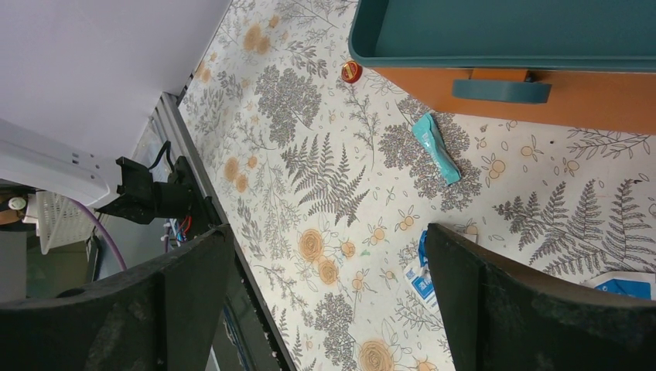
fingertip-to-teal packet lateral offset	Right 92 mm.
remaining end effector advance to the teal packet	173 mm.
